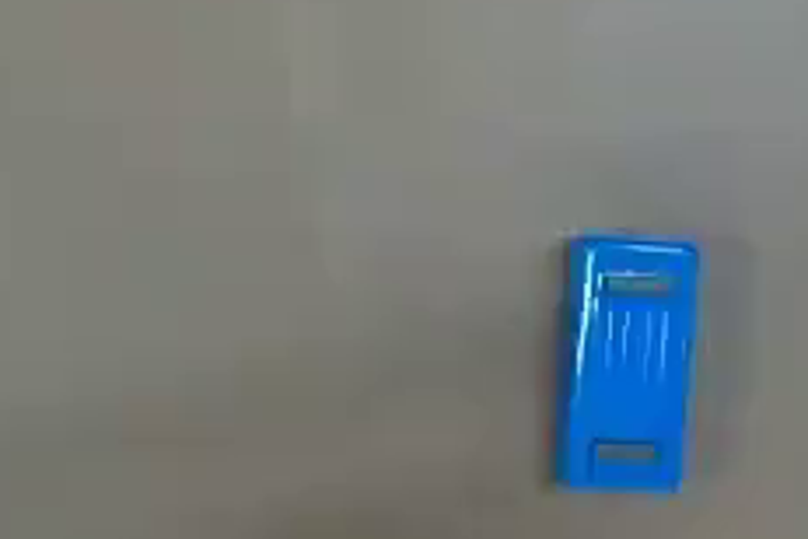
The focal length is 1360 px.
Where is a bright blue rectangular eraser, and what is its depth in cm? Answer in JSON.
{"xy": [634, 285], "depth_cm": 56.4}
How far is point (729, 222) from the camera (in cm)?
59.9
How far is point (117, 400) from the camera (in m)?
0.612
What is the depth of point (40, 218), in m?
0.604
